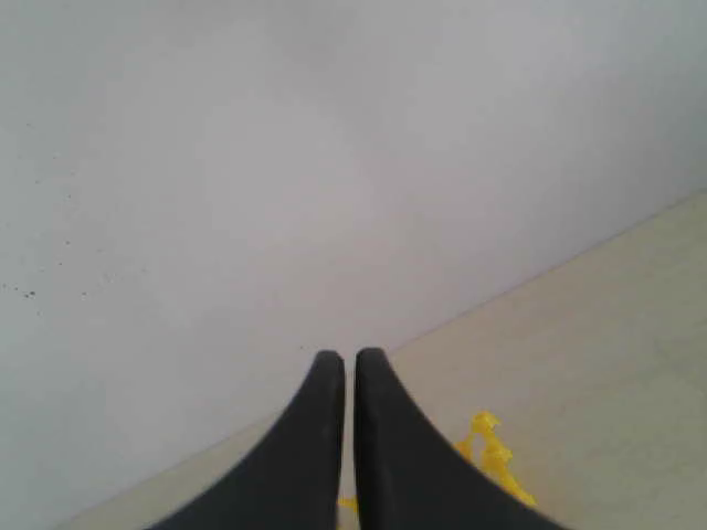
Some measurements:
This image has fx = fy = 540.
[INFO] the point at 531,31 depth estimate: 58.2 cm
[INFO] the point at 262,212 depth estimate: 67.7 cm
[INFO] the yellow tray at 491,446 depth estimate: 39.1 cm
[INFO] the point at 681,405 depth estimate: 39.3 cm
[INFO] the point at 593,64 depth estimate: 58.9 cm
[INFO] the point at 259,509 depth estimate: 6.2 cm
